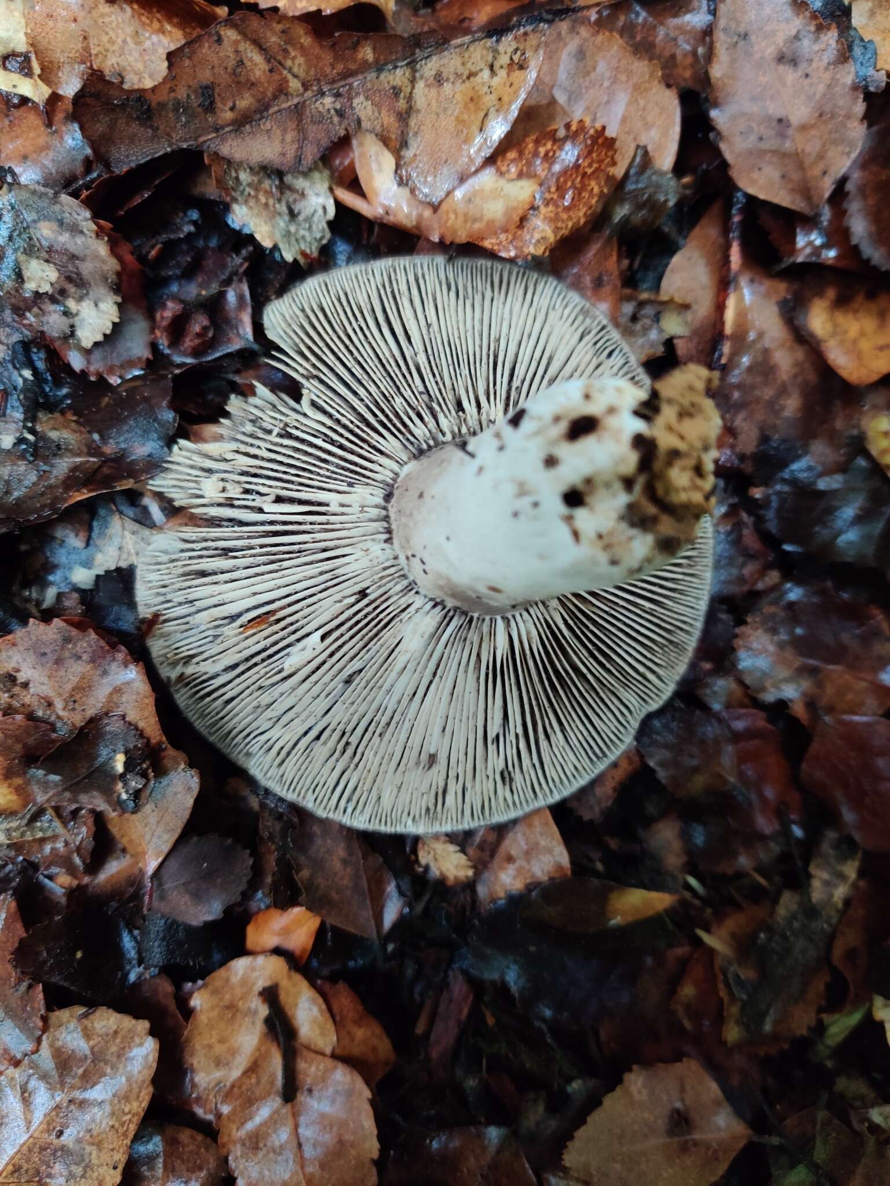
Q1. is the mushroom stem at <561, 492> thinner than 2.1 inches across
A1. yes

Q2. is the brown leaf at <325, 97> thinner than 0.5 inches across
A2. no

Q3. is the fallen leaf at <244, 1024> thinner than 0.5 inches across
A3. no

Q4. What size is the mushroom stem at <561, 492> along its longest edge, in inches? Leave out the unit.
A4. 2

Q5. From the image, estimate how long the brown leaf at <325, 97> really is. (Unit: inches) Leave out the unit.
A5. 3

Q6. Where along the depth axis is the mushroom stem at <561, 492>, counting from the camera, in inches? Leave out the unit.
A6. 4

